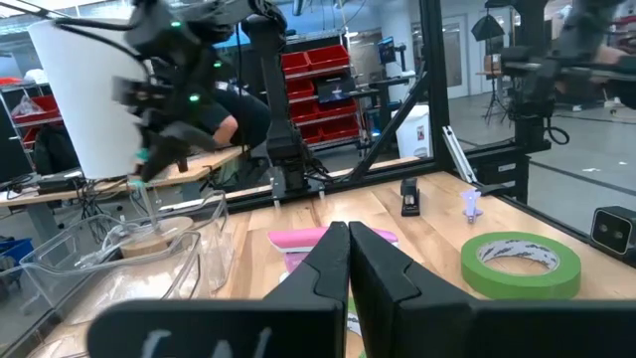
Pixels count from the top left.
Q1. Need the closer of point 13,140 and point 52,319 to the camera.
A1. Point 52,319.

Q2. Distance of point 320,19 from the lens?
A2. 381.0 cm.

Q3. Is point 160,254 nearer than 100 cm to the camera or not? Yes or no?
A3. Yes.

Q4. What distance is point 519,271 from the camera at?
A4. 38.2 cm.

